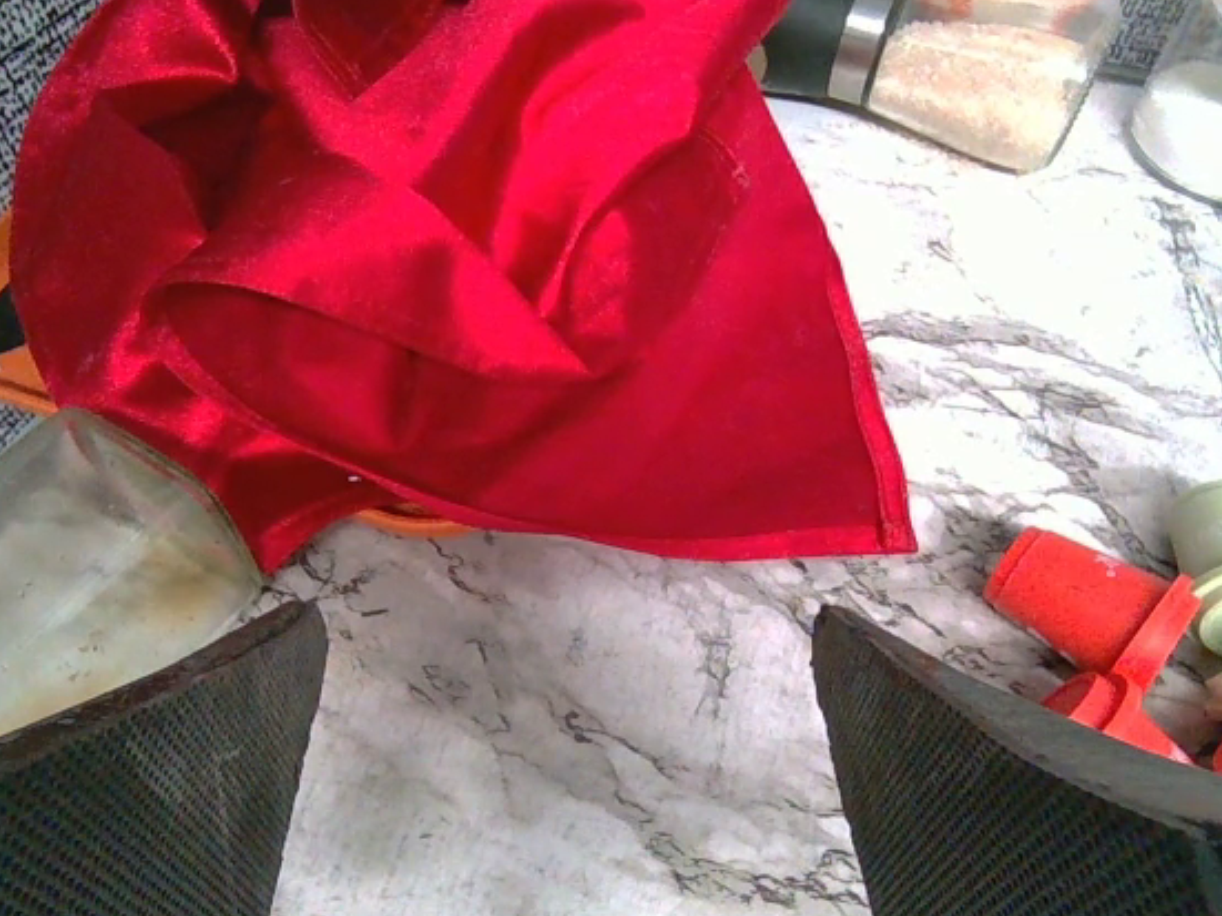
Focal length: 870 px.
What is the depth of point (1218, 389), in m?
0.289
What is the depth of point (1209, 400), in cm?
28.6
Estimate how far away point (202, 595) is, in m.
0.213
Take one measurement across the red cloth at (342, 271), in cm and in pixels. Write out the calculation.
Real size ≈ 26.3 cm
Edge pixels: (12, 278), (836, 263)
Size in the image = √((836 − 12)² + (278 − 263)²) = 824 px
